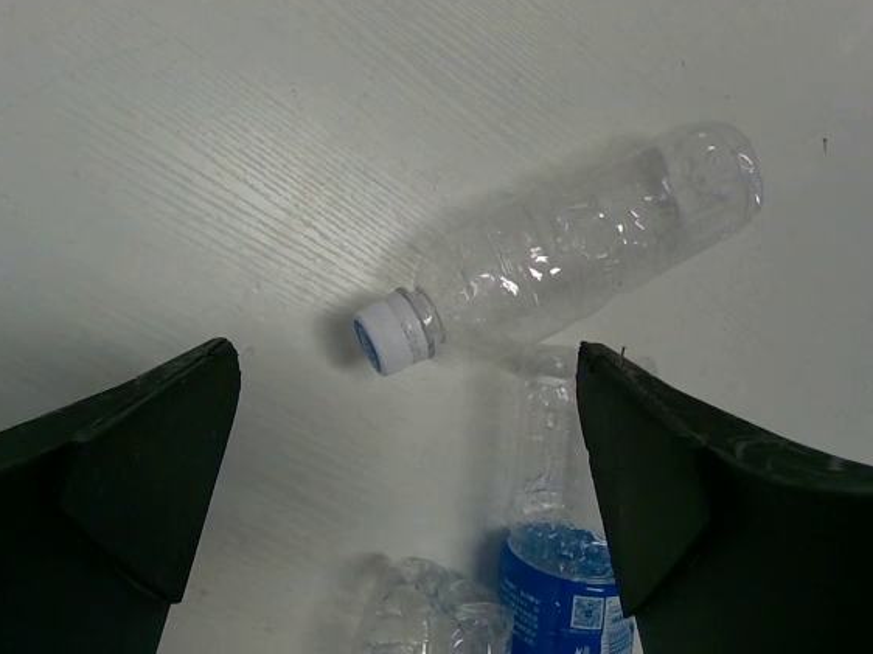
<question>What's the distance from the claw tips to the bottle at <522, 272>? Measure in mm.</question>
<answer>114 millimeters</answer>
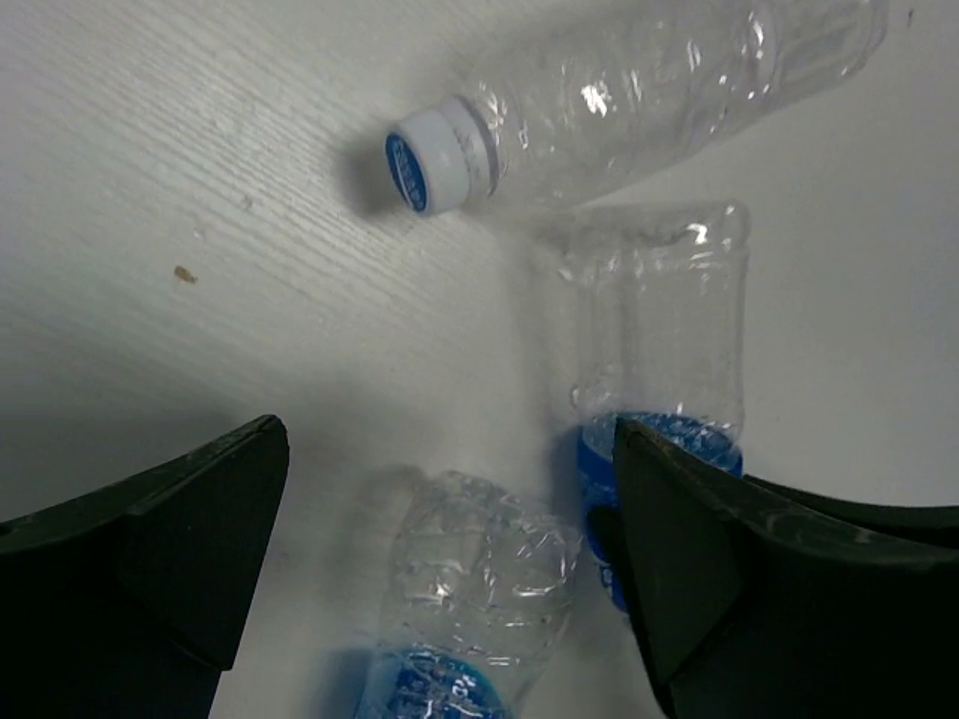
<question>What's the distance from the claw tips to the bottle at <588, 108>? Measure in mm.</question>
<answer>115 millimeters</answer>
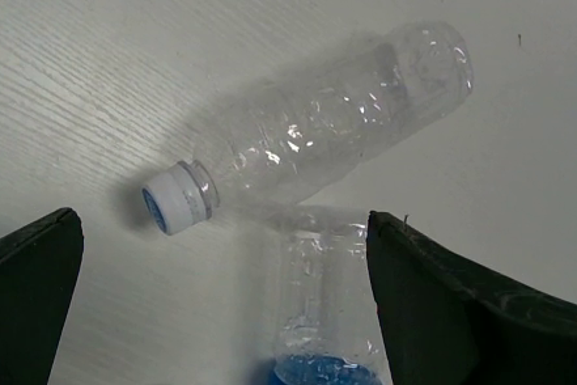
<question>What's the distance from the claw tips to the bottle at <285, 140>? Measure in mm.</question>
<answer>117 millimeters</answer>
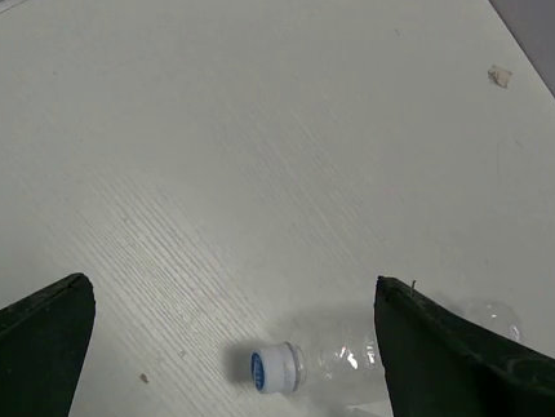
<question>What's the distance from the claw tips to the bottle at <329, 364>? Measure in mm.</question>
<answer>249 millimeters</answer>
